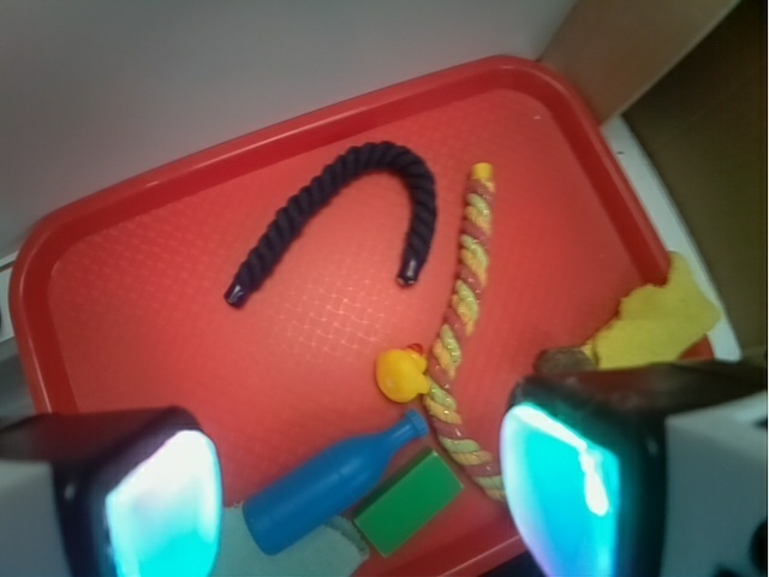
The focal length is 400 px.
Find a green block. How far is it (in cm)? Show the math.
Location: (425, 486)
Edge pixels: (367, 536), (447, 466)
Size in pixels = √((447 - 367)² + (536 - 466)²) = 106 px
Real size ≈ 6.1 cm
Depth = focal length · real size / size in pixels = 400 · 6.1 / 106 = 23.0 cm
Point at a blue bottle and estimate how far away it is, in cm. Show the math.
Location: (338, 477)
Edge pixels: (251, 533), (424, 422)
Size in pixels = √((424 - 251)² + (533 - 422)²) = 206 px
Real size ≈ 11.1 cm
Depth = focal length · real size / size in pixels = 400 · 11.1 / 206 = 21.6 cm
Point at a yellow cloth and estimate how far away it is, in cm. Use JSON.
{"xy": [661, 321], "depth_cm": 25.1}
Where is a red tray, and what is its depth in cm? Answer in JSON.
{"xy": [124, 321], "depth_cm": 24.3}
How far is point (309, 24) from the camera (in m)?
0.202
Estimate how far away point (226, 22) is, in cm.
18.2
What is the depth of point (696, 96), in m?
0.249
